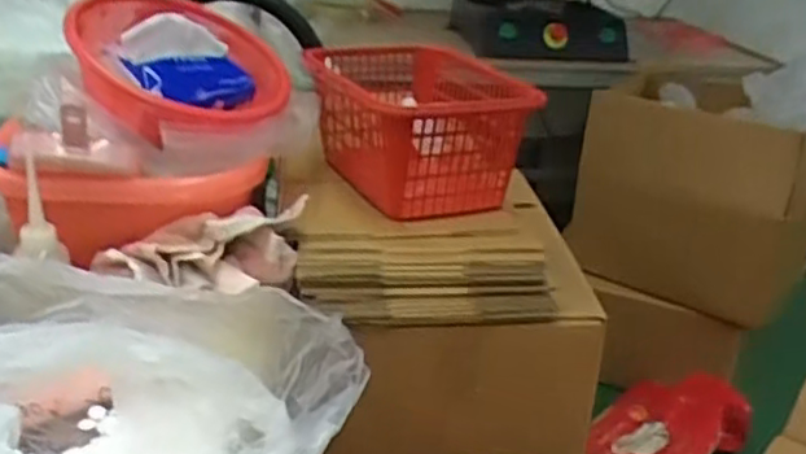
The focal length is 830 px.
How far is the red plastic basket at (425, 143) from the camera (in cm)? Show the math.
Endpoints: (319, 103), (546, 103)
Real span ≈ 26.5 cm
Span in the image = 546 - 319 = 227 px
Distance from the camera = focal length · real span / span in the image = 830 · 26.5 / 227 = 96.9 cm
